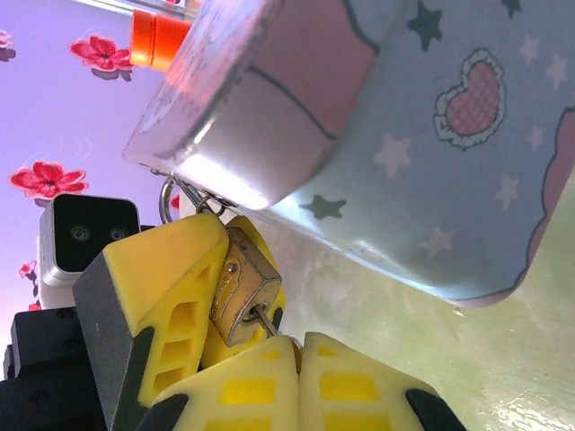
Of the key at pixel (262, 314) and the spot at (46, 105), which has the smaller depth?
The key at pixel (262, 314)
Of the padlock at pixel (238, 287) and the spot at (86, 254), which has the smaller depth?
The padlock at pixel (238, 287)
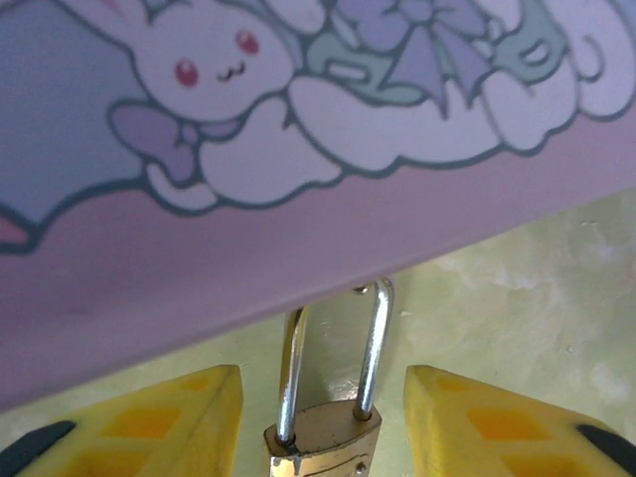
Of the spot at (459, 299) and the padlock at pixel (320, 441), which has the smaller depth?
The padlock at pixel (320, 441)
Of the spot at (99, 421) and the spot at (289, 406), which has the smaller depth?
The spot at (99, 421)
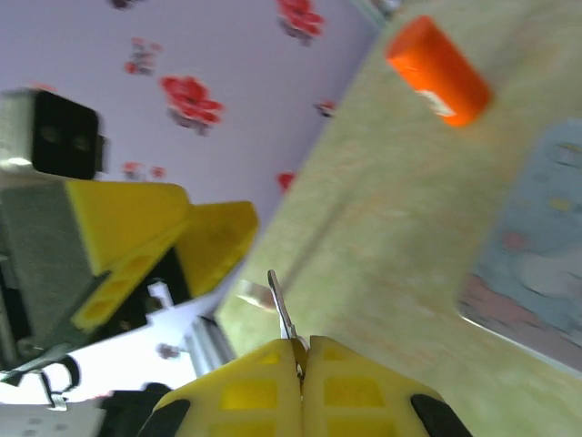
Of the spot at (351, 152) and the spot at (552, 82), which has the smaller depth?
The spot at (552, 82)
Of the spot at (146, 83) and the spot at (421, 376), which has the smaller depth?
The spot at (421, 376)
